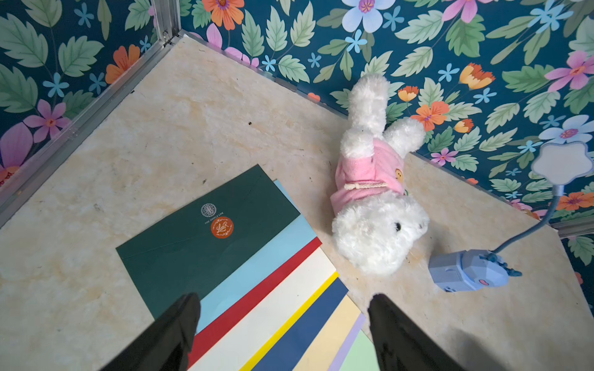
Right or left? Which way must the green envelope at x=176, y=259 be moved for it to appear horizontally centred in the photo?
right
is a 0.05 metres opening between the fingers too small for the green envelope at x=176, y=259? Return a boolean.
true
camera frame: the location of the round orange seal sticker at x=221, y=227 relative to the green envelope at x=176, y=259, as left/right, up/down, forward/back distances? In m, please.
0.047 to the right, 0.032 up, 0.034 forward
